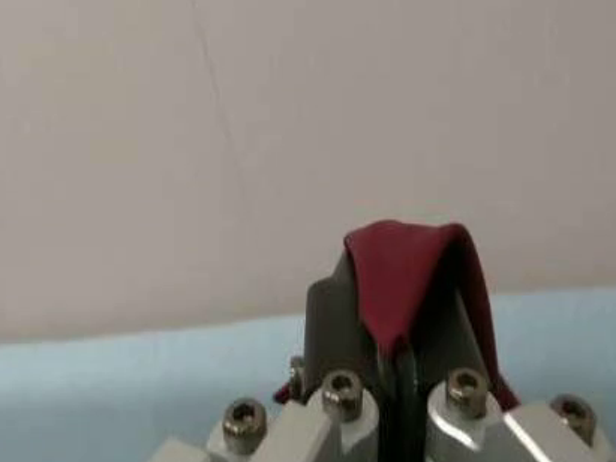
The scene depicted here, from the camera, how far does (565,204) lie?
1.756ft

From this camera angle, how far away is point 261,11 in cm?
56.1

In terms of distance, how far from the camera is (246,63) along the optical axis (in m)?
0.590

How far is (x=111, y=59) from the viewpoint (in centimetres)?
63.0

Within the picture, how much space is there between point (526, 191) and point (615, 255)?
11.2 cm

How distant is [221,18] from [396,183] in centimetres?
25.2

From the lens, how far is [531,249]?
1.854 feet

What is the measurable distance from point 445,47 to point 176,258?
0.439 meters

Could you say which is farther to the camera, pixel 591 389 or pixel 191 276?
pixel 191 276

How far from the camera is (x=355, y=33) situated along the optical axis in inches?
21.35

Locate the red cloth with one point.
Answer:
[408,285]

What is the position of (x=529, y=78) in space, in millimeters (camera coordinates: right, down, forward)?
(232, -119, 506)

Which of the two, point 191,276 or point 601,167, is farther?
point 191,276

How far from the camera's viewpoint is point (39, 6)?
63.8cm

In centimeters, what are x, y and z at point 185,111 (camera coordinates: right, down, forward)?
(-15.4, -11.2, 62.7)

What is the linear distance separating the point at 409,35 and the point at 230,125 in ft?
0.768

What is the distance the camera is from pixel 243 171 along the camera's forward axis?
64.6cm
